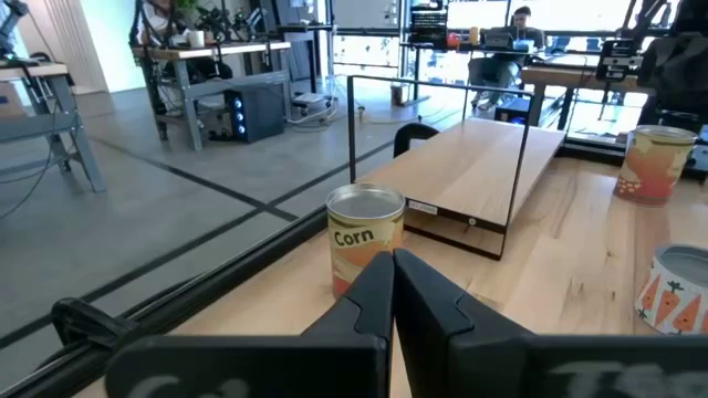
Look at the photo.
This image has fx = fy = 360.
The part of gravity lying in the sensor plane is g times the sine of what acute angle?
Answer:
around 61 deg
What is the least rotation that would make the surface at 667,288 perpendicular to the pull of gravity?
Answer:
around 87 deg
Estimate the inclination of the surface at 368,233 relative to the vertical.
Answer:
around 4 deg
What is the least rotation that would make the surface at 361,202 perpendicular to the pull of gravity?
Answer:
around 22 deg
